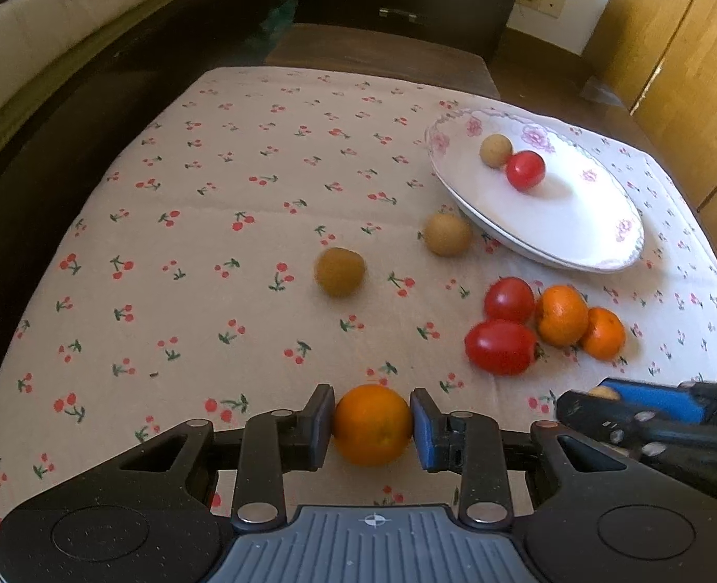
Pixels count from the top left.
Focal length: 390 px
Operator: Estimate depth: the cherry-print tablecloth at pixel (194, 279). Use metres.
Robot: 0.195 m
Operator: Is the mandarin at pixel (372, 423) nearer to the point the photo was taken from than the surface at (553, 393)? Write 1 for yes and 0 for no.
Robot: 1
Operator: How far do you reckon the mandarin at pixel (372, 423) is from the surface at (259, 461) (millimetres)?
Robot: 60 mm
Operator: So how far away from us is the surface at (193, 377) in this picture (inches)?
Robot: 6.5 in
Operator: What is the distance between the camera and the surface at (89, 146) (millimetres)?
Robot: 231 mm
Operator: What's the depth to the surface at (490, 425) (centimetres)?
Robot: 9.5 cm
